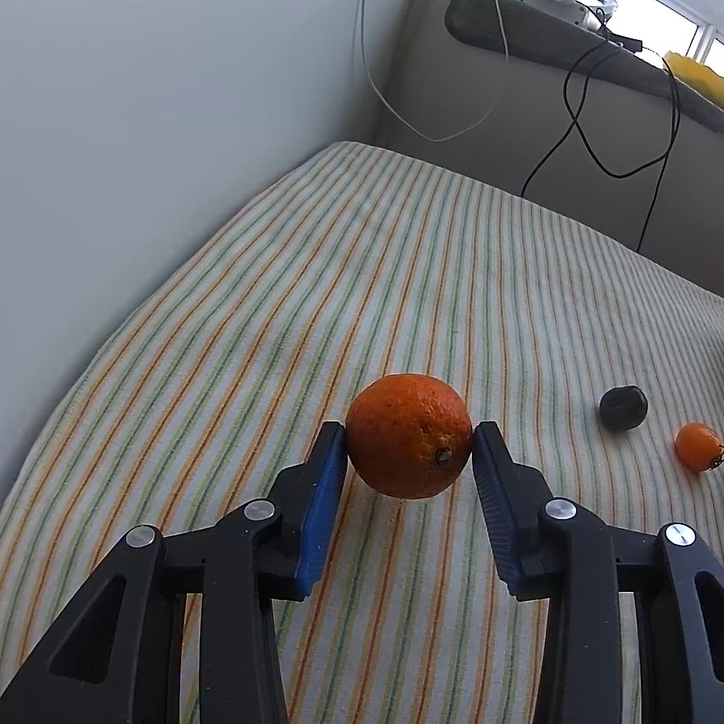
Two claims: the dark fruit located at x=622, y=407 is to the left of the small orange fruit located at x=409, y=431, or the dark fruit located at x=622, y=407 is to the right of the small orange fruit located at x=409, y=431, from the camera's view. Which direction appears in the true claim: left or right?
Right

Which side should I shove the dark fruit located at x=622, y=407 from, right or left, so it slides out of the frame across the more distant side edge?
Right

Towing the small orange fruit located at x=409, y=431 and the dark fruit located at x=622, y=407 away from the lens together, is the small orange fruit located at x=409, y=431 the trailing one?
Yes

